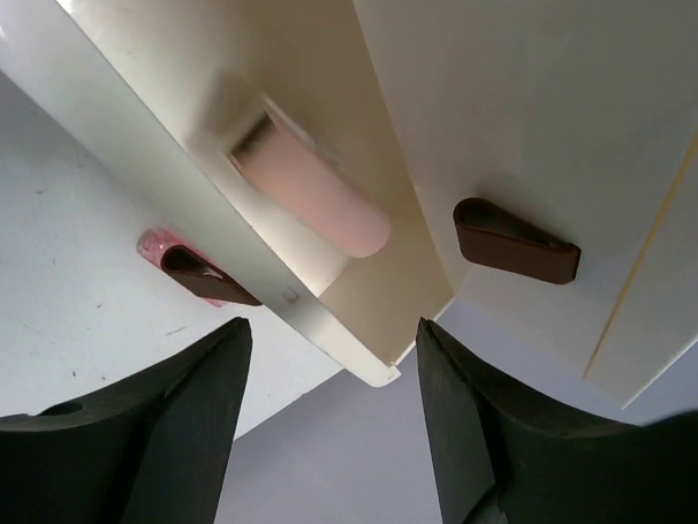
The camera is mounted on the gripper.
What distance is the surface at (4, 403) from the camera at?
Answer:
26.3 cm
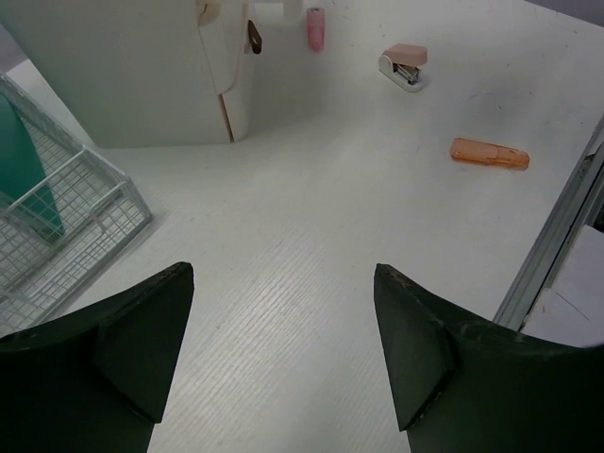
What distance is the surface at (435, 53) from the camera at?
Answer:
51.2 cm
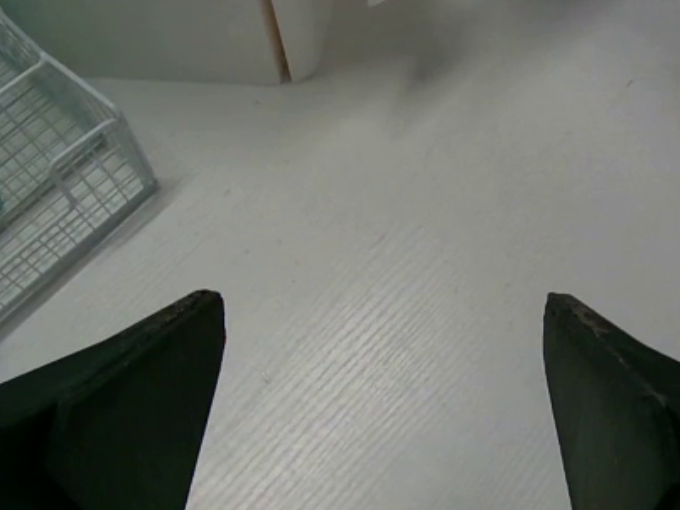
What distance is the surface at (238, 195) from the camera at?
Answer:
41.7 cm
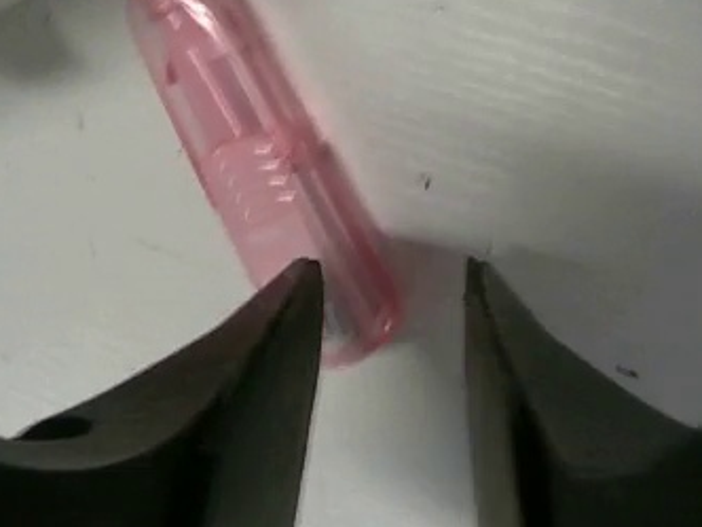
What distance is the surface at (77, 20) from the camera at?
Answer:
17.5 cm
